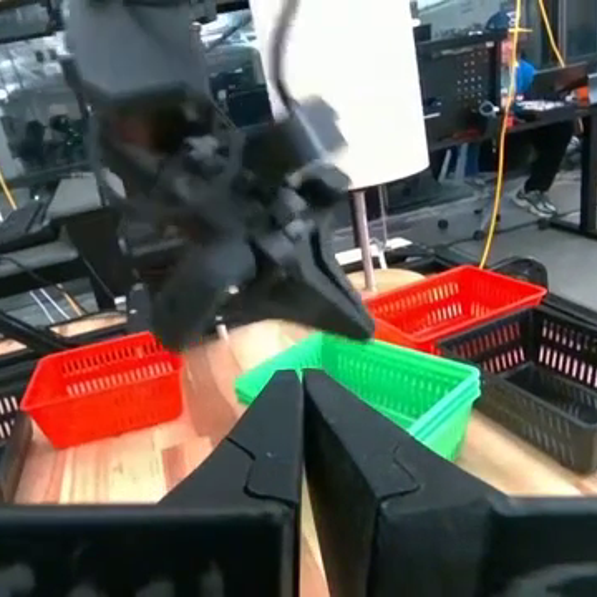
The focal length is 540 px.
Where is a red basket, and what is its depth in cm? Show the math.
Location: (103, 392)
Edge pixels: (24, 409), (182, 370)
Apparent span = sqrt((182 - 24)^2 + (409 - 370)^2) = 163 px
True span: about 14.6 cm
Depth = focal length * true span / apparent span = 540 * 14.6 / 163 = 48.4 cm
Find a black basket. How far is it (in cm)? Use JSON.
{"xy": [586, 390], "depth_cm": 43.9}
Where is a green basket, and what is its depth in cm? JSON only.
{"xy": [417, 387], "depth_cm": 39.6}
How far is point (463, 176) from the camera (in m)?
3.255
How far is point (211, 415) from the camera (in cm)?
51.9
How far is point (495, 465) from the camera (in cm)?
38.6
